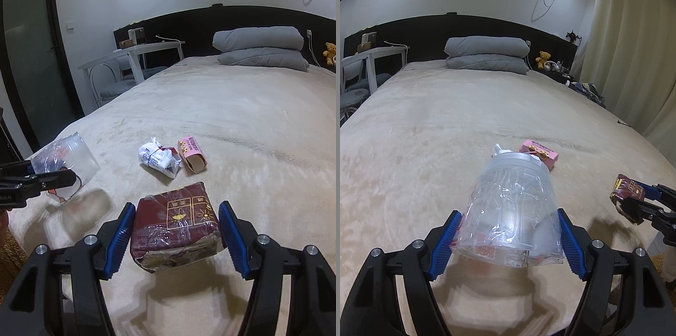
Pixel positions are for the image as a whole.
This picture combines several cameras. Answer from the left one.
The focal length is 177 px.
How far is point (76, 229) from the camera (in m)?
0.209
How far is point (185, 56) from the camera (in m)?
1.696
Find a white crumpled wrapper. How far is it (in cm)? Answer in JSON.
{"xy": [159, 160], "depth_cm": 25.2}
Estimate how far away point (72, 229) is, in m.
0.210
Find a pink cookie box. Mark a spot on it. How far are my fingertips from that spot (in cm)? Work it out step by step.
Where the fingertips would meet: at (176, 211), depth ≈ 12.9 cm
Pink cookie box: at (192, 157), depth ≈ 23.8 cm
Ahead = object depth − fingertip depth = 23.8 − 12.9 = 10.9 cm
Right of the fingertips ≈ 2.2 cm
Down from the fingertips ≈ -4.4 cm
Straight-line distance = √(ahead² + right² + down²) = √(10.9² + 2.2² + (-4.4)²) = 12.0 cm
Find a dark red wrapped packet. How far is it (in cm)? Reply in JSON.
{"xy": [176, 227], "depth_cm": 10.0}
